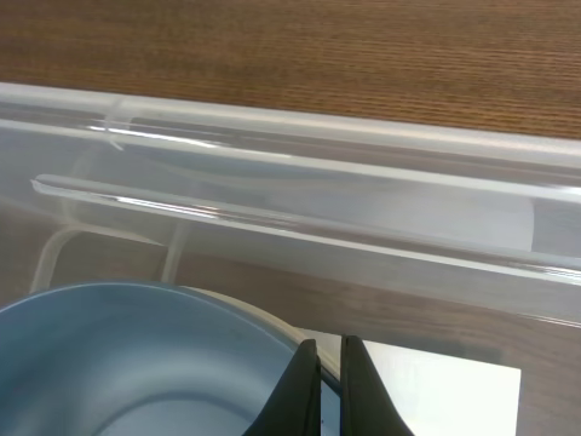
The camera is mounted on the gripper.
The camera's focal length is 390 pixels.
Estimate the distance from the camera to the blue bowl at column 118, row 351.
approximately 15.8 centimetres
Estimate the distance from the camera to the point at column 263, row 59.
approximately 22.0 centimetres
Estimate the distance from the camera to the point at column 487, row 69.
approximately 18.9 centimetres
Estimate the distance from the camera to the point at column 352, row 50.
approximately 20.8 centimetres
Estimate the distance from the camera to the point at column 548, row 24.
approximately 18.6 centimetres
